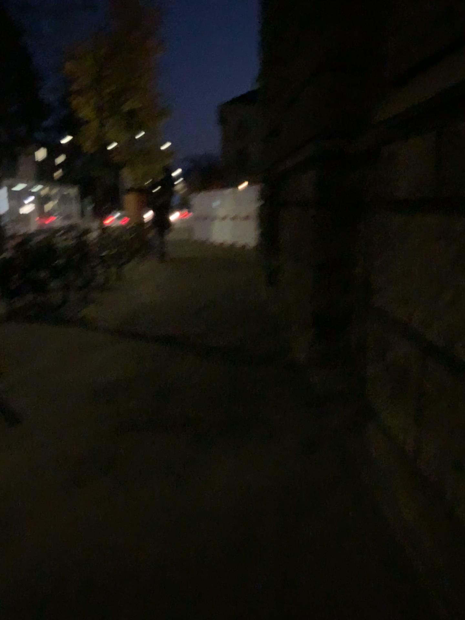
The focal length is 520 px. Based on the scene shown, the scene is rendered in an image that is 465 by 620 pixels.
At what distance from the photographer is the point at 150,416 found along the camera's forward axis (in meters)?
3.36

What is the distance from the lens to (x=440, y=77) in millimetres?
1849

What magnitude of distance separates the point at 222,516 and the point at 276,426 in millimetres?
969

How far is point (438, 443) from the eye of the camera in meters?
1.88

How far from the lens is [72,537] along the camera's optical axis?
7.03 ft

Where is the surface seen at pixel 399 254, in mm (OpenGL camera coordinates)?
(724, 210, -2236)

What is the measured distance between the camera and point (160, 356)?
469 centimetres

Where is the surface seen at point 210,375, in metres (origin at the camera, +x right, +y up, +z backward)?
(-0.17, -0.58, -4.14)

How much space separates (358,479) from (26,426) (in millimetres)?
2034

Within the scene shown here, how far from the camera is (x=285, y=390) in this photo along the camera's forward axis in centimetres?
375

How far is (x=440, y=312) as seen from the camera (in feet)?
6.06

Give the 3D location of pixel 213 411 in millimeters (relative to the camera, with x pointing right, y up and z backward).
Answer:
(-121, -716, -3424)

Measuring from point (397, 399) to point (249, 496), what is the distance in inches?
32.0

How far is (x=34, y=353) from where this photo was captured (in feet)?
16.0

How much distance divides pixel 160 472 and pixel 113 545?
0.58 meters

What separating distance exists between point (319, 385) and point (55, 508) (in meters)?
2.05

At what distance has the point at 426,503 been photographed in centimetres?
200
